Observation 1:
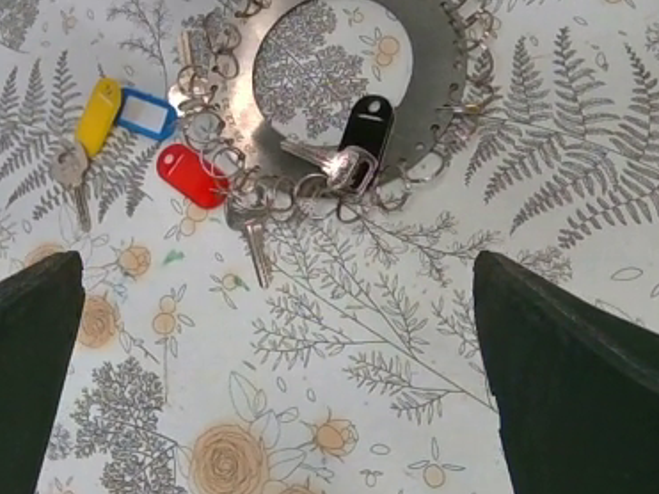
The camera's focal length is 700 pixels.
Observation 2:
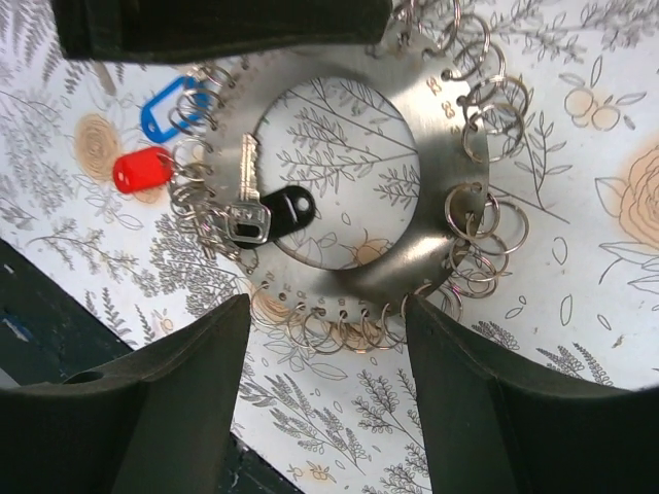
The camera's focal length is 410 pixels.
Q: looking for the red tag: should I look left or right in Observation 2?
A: left
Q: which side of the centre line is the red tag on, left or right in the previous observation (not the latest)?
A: left
